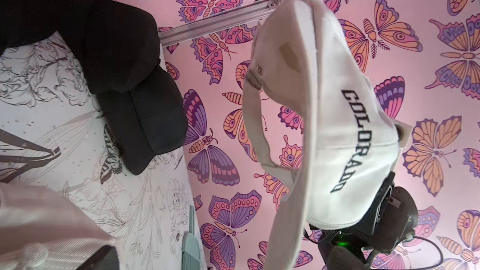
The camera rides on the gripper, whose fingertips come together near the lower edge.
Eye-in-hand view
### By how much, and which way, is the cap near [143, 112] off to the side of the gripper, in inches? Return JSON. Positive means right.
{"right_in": -6.1}

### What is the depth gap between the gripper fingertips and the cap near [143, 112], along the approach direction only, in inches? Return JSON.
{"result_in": 13.5}

